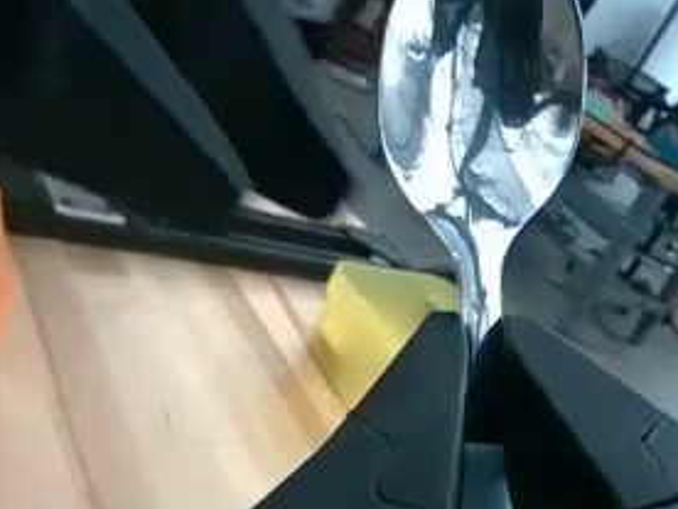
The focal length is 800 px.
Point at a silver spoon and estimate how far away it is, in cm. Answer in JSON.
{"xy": [482, 50], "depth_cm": 11.1}
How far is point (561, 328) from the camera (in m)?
3.506
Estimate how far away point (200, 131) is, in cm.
11.8
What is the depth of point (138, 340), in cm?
48.7
